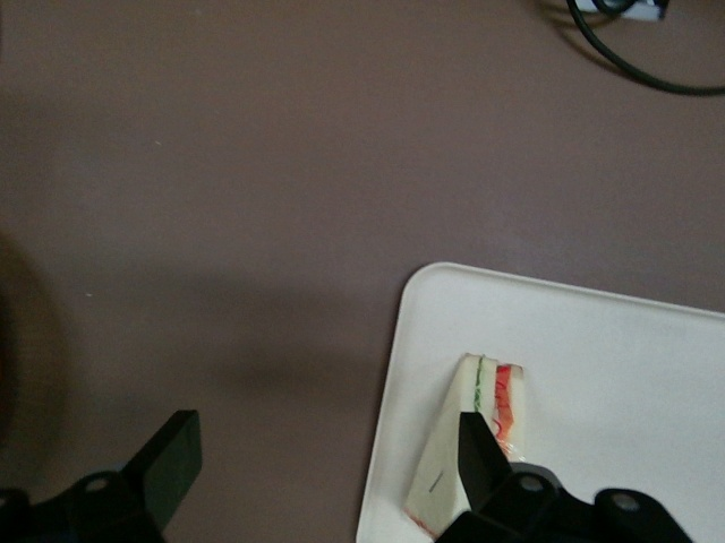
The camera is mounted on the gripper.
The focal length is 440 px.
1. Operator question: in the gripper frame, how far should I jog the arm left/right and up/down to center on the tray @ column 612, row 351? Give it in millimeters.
214 millimetres to the right, then 39 millimetres down
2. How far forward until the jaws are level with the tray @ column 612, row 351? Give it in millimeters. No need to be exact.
187 millimetres
